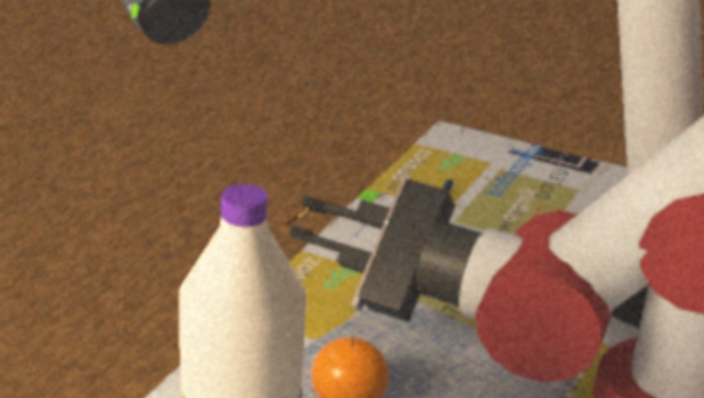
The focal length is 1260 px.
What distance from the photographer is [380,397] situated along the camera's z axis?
3.663 feet

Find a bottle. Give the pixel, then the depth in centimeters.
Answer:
(241,397), 86.1 centimeters

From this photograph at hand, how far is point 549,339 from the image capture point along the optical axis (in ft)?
3.54

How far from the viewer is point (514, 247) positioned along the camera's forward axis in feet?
3.65

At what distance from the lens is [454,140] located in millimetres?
1633

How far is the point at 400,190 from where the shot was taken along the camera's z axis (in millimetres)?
1190
